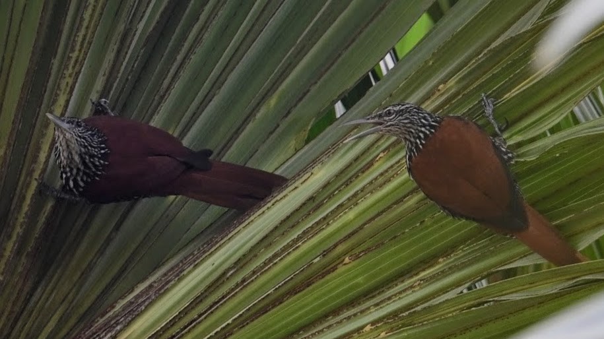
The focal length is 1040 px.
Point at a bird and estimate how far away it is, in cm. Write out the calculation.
Position in the image: (145, 164)
Edge pixels: (54, 148), (282, 184)
Size in the image = √((282 - 54)² + (184 - 148)²) = 231 px
True size ≈ 17.0 cm
Depth = focal length · true size / size in the image = 1040 · 17.0 / 231 = 76.5 cm
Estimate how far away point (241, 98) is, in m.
0.761
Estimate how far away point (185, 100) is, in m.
0.780
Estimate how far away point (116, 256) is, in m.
0.761
